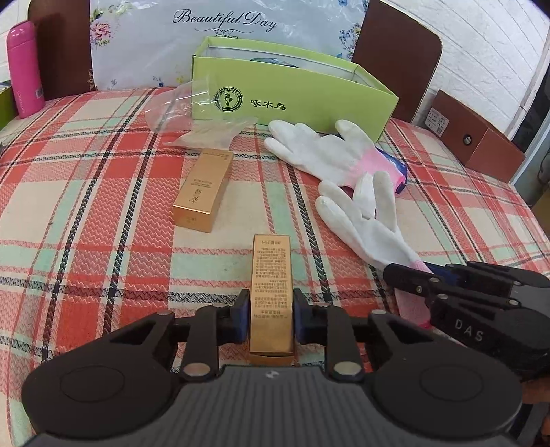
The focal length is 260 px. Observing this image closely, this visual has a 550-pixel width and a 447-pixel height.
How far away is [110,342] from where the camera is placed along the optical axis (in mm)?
67

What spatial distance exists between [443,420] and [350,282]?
162 mm

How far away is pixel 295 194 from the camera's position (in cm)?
24.5

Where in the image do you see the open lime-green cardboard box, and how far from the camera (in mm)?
(292, 100), 293 mm

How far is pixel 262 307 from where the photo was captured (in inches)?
5.12

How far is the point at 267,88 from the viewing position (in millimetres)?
276

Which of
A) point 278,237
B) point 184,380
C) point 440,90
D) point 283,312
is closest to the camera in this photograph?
point 184,380

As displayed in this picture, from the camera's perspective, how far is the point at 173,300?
157 millimetres

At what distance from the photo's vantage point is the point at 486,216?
334 millimetres

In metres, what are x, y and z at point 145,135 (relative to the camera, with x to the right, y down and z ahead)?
(-0.149, -0.114, 0.261)

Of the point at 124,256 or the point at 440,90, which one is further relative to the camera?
the point at 440,90

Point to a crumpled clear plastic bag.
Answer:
[203,116]

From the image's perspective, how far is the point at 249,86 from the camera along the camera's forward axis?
272 mm

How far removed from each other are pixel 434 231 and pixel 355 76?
316mm

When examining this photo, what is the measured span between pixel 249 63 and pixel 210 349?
0.290 meters

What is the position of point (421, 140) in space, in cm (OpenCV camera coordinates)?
(30.4, -18.6, 42.9)

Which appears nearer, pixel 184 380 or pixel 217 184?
pixel 184 380

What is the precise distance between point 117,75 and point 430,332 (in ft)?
1.765

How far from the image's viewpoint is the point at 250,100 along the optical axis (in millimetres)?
288
